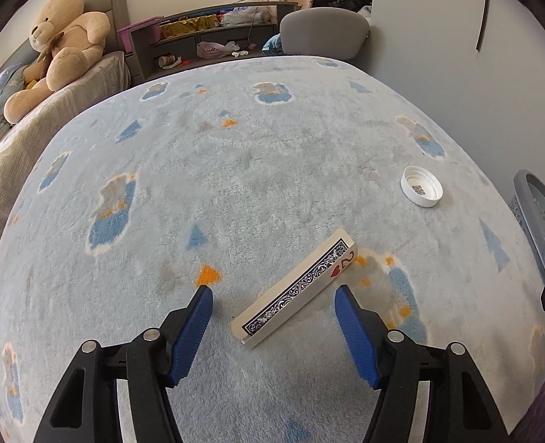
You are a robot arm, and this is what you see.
point-to-point distance the folded playing card located at (297,293)–the white bottle cap located at (421,186) ... 0.15 m.
3D dist the fluffy blue blanket located at (235,170) to pixel (147,339) ... 0.14 m.
measured depth of the white bottle cap located at (421,186) ... 0.17 m.
nearest pick (pixel (132,131), the folded playing card located at (297,293)) ... The folded playing card located at (297,293).
d(pixel (290,258), pixel (393,185)) ... 0.11 m.
